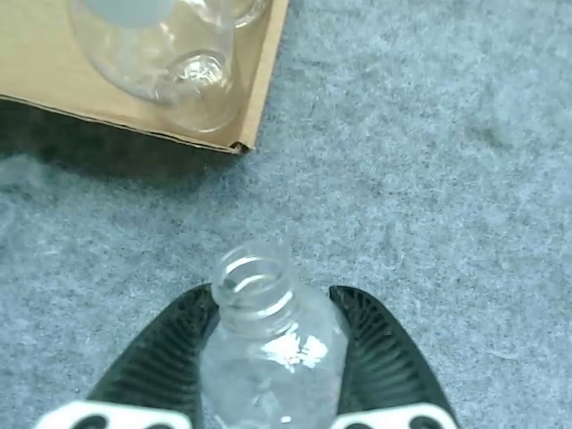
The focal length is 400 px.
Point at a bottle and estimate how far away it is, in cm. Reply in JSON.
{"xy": [162, 49], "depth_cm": 18.3}
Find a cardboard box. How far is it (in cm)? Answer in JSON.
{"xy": [46, 73], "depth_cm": 17.9}
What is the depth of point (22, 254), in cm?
18.6
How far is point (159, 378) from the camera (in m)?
0.086
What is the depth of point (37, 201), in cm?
18.5
